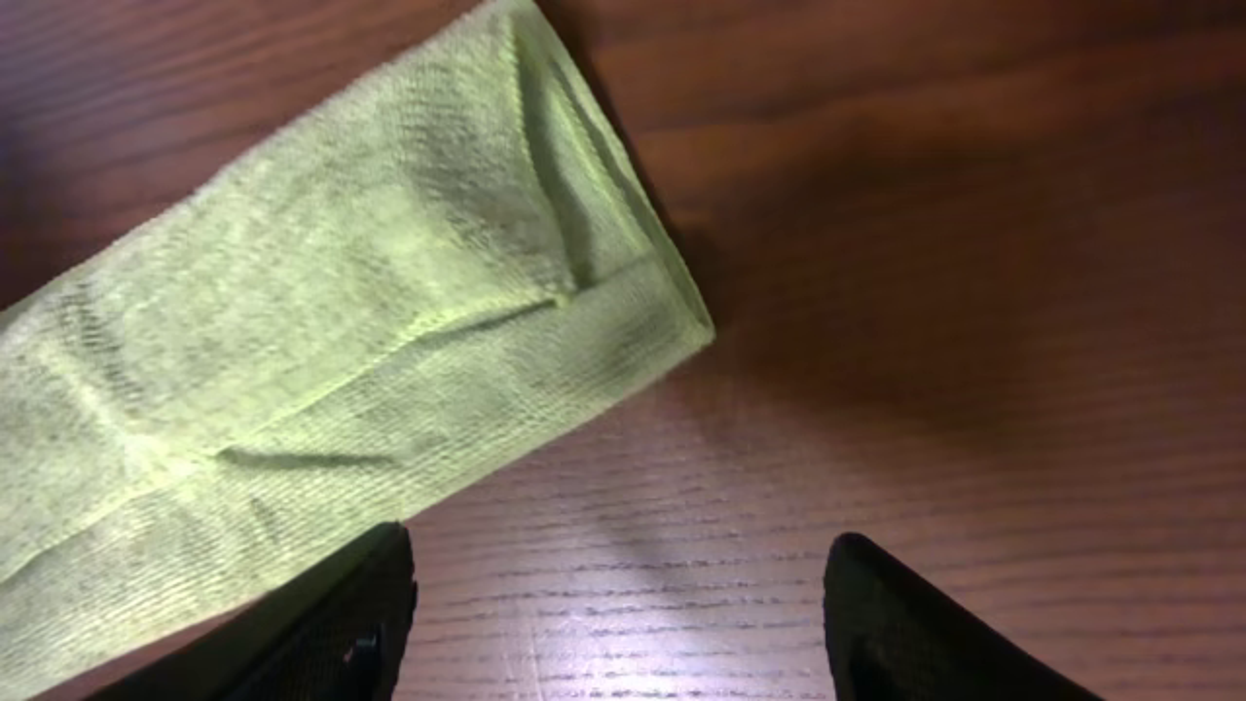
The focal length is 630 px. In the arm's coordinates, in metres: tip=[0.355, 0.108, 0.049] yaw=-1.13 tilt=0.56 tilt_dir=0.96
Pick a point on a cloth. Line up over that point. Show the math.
Cloth: pixel (403, 298)
Going straight down, the gripper lands at: (691, 504)
Gap right in the image ≈ -0.069 m
Gap up in the image ≈ 0.050 m
Image right, in the arm's axes = (cos(yaw), sin(yaw)) = (cos(-1.13), sin(-1.13)) = (0.427, -0.904)
Image up, in the arm's axes = (-sin(yaw), cos(yaw)) = (0.904, 0.427)
Move = gap right × image right + gap up × image up = -0.069 × (0.427, -0.904) + 0.050 × (0.904, 0.427) = (0.016, 0.084) m
Goal = tip + move = (0.355, 0.108) + (0.016, 0.084) = (0.371, 0.192) m
Length of the move = √(0.016² + 0.084²) = 0.086 m
Lined up already (within 0.02 m)? 0.086 ≥ 0.02, so no
